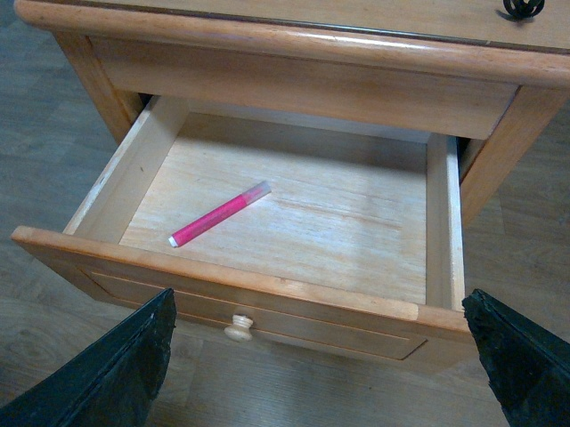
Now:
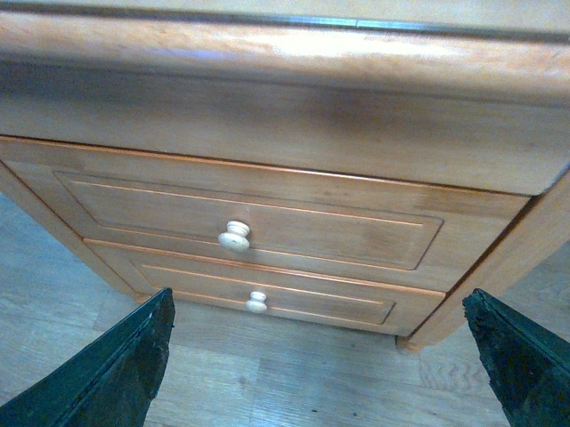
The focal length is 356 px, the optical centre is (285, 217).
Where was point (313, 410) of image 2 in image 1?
hidden
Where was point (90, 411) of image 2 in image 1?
on the gripper
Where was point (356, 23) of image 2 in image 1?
[379, 31]
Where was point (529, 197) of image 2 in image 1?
[479, 141]
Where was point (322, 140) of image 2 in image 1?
[353, 100]
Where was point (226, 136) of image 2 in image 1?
[293, 96]
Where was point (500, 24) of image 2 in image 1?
[453, 34]
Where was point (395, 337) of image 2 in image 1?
hidden
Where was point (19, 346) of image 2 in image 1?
hidden
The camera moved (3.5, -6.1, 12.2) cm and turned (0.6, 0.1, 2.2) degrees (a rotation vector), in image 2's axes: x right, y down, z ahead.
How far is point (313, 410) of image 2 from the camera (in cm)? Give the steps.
In image 1: hidden, so can't triangulate
Depth by eye ≈ 49.6 cm
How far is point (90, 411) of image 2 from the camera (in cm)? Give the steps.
In image 1: it moves with the camera, so can't triangulate
Depth by eye ≈ 6.4 cm
